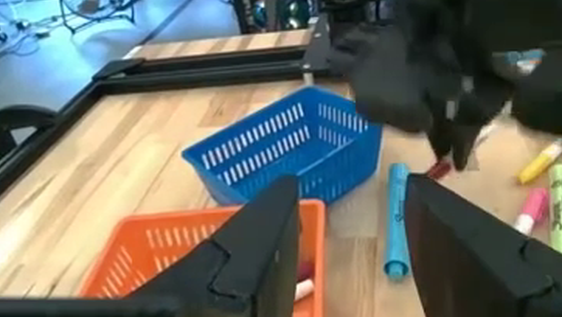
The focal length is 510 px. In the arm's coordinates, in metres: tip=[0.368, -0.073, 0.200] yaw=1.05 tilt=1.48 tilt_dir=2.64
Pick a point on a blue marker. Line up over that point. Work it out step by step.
Blue marker: pixel (396, 268)
Spot straight below the gripper: below the image
Offset right in the image ~ 0.016 m
Offset up in the image ~ 0.182 m
Image right, in the arm's axes = (cos(yaw), sin(yaw)) = (cos(1.05), sin(1.05)) = (0.498, 0.867)
Image up, in the arm's axes = (-sin(yaw), cos(yaw)) = (-0.867, 0.498)
Move = offset right * image right + offset up * image up = 0.016 * (0.498, 0.867) + 0.182 * (-0.867, 0.498) = (-0.150, 0.105) m
Target = tip + move = (0.368, -0.073) + (-0.150, 0.105) = (0.218, 0.032) m
Distance to move = sqrt((-0.150)**2 + 0.105**2) = 0.183 m
Lined up before the move (within 0.02 m)? 0.183 >= 0.02, so no
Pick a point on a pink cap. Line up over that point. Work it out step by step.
Pink cap: pixel (534, 207)
Spot straight below the gripper: below the image
Offset right in the image ~ 0.127 m
Offset up in the image ~ 0.223 m
Image right, in the arm's axes = (cos(yaw), sin(yaw)) = (cos(1.05), sin(1.05)) = (0.498, 0.867)
Image up, in the arm's axes = (-sin(yaw), cos(yaw)) = (-0.867, 0.498)
Move = offset right * image right + offset up * image up = 0.127 * (0.498, 0.867) + 0.223 * (-0.867, 0.498) = (-0.130, 0.221) m
Target = tip + move = (0.368, -0.073) + (-0.130, 0.221) = (0.238, 0.148) m
Distance to move = sqrt((-0.130)**2 + 0.221**2) = 0.256 m
Lined up before the move (within 0.02 m)? 0.256 >= 0.02, so no
